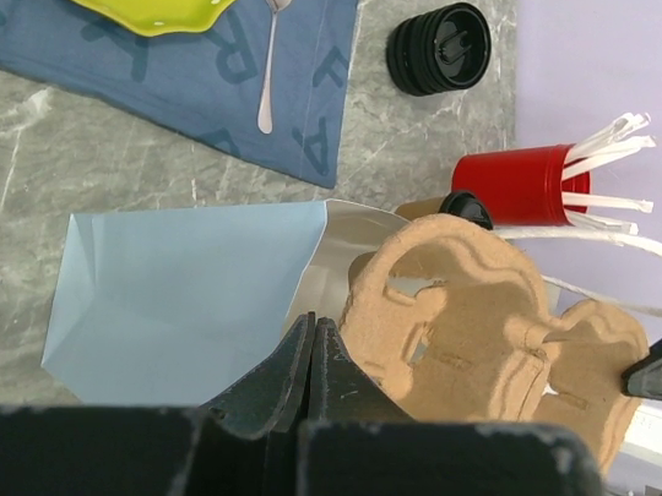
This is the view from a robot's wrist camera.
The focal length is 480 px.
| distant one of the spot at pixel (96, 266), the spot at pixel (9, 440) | the spot at pixel (96, 266) |
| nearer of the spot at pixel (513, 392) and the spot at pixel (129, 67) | the spot at pixel (513, 392) |
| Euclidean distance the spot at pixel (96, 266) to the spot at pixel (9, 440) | 13.6 inches |
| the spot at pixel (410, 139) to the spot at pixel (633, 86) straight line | 15.2 inches |
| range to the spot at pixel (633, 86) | 28.5 inches |
